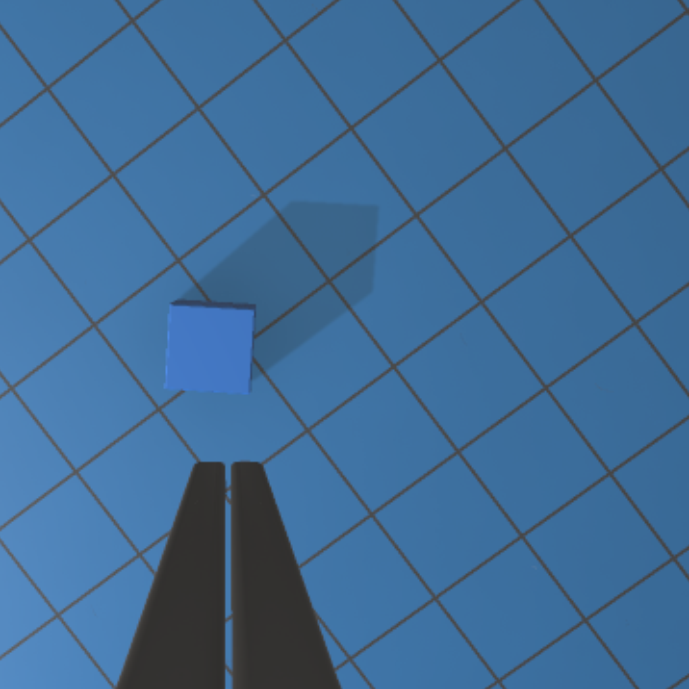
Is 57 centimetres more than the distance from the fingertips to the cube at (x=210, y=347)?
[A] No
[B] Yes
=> B
